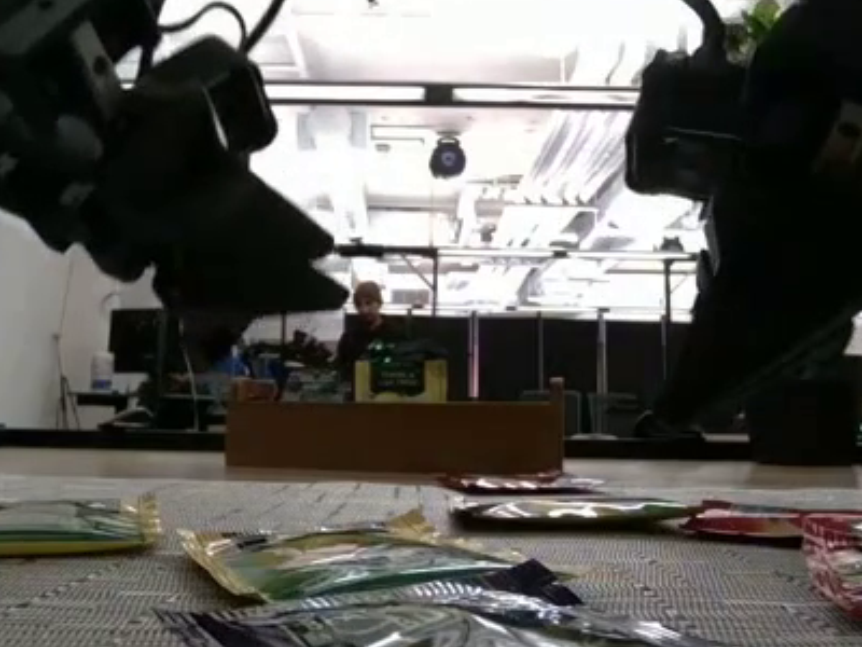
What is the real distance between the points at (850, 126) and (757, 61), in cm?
3.2
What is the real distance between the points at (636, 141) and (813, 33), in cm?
10.7
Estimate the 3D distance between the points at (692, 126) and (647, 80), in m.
0.025
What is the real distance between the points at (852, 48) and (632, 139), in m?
0.105
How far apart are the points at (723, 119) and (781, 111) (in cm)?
1.9
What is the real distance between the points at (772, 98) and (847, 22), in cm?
3.7
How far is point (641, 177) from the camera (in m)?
0.300
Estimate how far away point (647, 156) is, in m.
0.286
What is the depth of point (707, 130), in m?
0.261
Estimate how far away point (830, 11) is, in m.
0.180
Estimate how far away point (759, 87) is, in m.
0.199
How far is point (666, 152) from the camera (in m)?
0.280
